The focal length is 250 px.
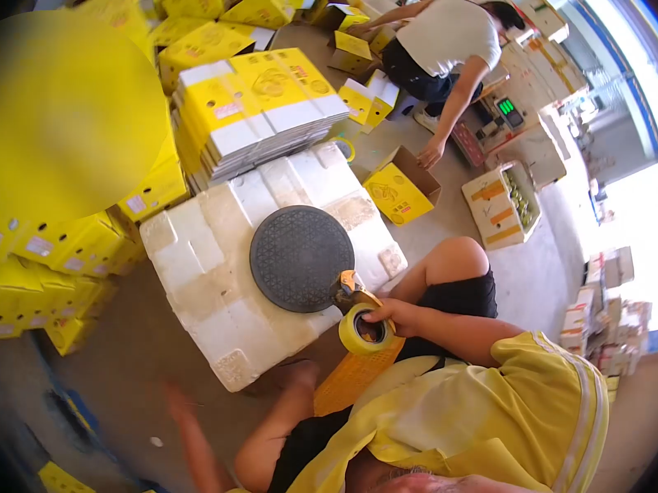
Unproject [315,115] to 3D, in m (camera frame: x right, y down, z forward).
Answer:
(-0.033, -0.321, 0.556)

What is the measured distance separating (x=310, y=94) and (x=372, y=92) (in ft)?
1.424

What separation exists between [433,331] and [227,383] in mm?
442

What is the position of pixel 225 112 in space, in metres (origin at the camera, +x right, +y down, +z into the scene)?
(-0.227, -0.294, 0.463)

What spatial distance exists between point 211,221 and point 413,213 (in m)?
0.747

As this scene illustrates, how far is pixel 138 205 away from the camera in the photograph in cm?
39.9

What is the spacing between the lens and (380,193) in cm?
96.3

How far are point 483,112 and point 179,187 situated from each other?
2140 mm

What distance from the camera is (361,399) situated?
0.428 m

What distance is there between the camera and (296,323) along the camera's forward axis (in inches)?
21.37

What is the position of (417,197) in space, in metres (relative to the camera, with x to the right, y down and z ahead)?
(0.329, -0.184, 0.889)

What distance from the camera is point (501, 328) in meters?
0.365

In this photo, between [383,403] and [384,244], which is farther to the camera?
[384,244]

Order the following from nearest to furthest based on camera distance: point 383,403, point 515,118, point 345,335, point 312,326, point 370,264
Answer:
1. point 383,403
2. point 345,335
3. point 312,326
4. point 370,264
5. point 515,118

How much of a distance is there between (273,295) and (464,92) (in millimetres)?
975

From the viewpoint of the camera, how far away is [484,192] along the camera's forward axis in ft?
3.772

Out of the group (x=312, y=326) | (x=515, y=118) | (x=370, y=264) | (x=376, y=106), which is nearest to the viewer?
(x=312, y=326)

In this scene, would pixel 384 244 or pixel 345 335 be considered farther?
pixel 384 244

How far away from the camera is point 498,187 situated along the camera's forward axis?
3.489 ft

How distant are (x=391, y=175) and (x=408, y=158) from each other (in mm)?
133

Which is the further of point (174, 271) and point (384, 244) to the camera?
point (384, 244)

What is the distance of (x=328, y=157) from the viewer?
2.188ft

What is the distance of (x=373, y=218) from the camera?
0.680 meters
